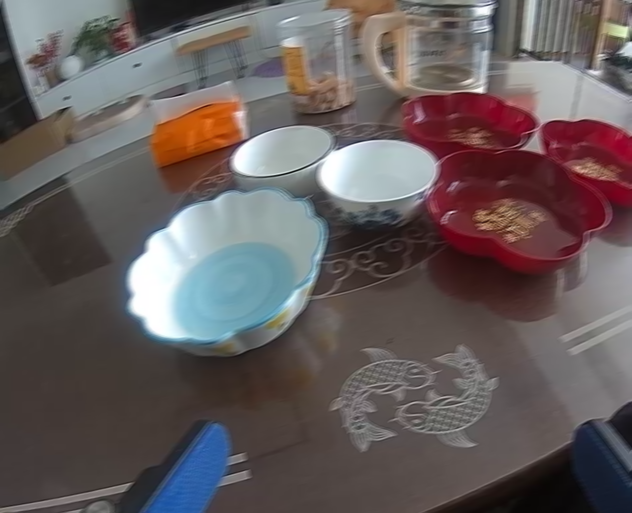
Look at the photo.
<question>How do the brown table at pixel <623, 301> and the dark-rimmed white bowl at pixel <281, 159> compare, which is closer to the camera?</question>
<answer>The brown table</answer>
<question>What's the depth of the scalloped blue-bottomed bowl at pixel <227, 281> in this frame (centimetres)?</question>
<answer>37.0 cm</answer>
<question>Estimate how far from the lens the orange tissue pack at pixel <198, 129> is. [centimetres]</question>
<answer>57.6 cm</answer>
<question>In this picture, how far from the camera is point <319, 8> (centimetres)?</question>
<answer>254.0 cm</answer>
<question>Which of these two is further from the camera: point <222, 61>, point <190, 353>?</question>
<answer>Point <222, 61></answer>
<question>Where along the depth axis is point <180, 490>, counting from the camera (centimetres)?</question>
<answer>8.4 cm</answer>
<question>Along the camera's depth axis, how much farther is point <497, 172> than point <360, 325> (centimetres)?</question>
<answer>9.3 cm</answer>
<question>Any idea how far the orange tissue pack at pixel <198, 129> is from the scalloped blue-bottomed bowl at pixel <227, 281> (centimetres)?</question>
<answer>31.2 cm</answer>
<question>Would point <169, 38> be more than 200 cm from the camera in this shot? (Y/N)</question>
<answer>Y</answer>
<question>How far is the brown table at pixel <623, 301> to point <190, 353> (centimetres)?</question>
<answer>37.5 cm</answer>
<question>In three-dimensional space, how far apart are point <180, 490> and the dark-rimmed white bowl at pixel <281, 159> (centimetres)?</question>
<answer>41.9 cm</answer>
